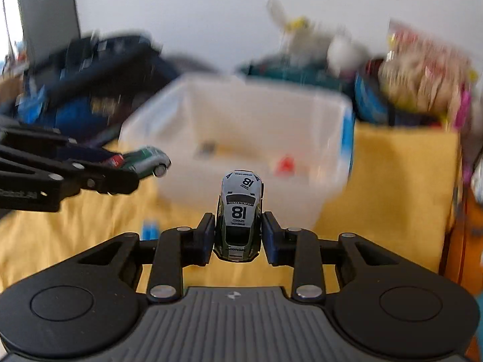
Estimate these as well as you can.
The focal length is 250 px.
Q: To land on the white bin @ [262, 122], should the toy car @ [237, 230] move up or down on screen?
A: up
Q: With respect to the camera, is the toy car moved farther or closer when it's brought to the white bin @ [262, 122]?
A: farther
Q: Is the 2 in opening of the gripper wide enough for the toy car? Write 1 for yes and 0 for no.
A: 1
